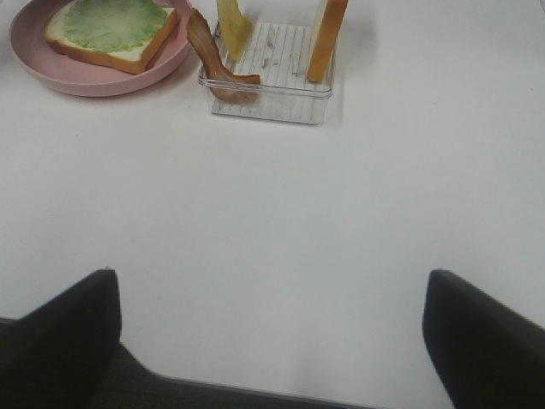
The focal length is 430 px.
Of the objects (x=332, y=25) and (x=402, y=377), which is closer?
(x=402, y=377)

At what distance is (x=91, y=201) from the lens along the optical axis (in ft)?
1.252

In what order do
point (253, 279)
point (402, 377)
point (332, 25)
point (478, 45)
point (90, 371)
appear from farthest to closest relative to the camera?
point (478, 45)
point (332, 25)
point (253, 279)
point (402, 377)
point (90, 371)

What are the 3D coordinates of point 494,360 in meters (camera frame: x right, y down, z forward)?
(0.046, 0.032, 0.090)

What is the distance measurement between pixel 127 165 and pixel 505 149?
14.48 inches

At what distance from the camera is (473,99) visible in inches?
18.31

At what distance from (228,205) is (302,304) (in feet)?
0.361

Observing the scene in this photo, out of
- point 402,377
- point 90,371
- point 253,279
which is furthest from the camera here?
point 253,279

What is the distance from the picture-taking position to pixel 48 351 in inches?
3.34

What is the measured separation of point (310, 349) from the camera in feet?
1.037

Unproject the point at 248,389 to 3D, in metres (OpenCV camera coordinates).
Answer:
(-0.017, 0.127, 0.301)

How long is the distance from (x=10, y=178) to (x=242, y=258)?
0.227 meters

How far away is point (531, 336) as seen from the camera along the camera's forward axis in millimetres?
86

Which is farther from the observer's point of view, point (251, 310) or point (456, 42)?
point (456, 42)

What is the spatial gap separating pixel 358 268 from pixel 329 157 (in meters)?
0.118

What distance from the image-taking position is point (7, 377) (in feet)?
0.234

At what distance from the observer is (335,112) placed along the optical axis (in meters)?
0.449

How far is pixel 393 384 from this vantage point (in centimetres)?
30.5

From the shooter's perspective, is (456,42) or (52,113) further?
(456,42)

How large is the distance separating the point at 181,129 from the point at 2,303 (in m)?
0.214

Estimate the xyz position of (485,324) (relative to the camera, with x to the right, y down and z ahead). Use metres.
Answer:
(0.045, 0.025, 0.093)

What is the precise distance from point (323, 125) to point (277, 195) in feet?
0.330

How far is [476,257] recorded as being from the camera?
1.179ft
